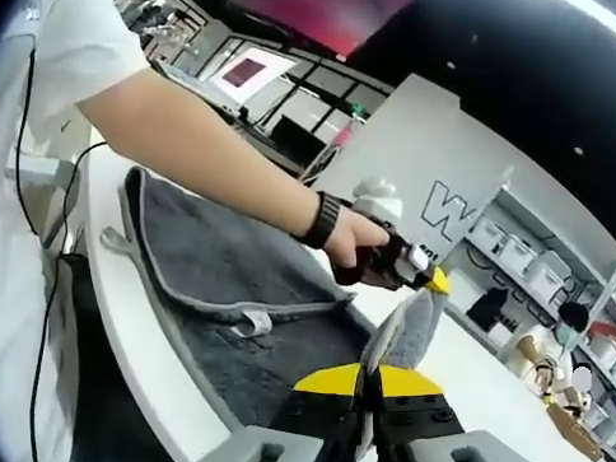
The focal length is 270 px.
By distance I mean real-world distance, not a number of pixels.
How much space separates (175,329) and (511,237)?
7.712 ft

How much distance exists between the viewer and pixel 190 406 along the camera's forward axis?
0.421ft

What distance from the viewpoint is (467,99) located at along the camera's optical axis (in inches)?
95.78

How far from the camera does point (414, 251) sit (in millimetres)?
307

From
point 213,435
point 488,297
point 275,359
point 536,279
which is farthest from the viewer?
point 488,297

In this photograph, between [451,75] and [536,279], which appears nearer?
[536,279]

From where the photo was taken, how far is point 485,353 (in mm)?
831

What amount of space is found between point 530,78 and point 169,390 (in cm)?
275.2

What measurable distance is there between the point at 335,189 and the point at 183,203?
9.094ft

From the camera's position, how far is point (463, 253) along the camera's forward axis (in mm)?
2389

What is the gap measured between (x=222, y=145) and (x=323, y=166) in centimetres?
289.0

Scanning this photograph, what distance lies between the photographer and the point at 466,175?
2501mm

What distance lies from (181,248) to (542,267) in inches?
94.93

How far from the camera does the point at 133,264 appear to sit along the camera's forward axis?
0.20 metres

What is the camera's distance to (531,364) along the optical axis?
98.6 centimetres

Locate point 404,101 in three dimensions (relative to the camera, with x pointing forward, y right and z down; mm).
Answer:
(2804, 1083, -1584)

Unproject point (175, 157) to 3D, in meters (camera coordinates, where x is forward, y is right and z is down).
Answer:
(0.213, -0.121, -0.065)

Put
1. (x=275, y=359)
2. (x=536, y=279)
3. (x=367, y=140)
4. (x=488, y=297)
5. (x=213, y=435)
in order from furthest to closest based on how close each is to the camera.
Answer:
(x=367, y=140) → (x=488, y=297) → (x=536, y=279) → (x=275, y=359) → (x=213, y=435)

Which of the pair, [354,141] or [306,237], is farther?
[354,141]

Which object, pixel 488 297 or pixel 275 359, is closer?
pixel 275 359

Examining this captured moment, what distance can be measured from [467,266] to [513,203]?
2.728 feet

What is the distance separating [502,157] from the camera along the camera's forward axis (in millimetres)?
2329

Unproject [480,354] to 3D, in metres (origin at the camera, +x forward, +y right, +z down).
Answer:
(0.757, 0.613, 0.459)
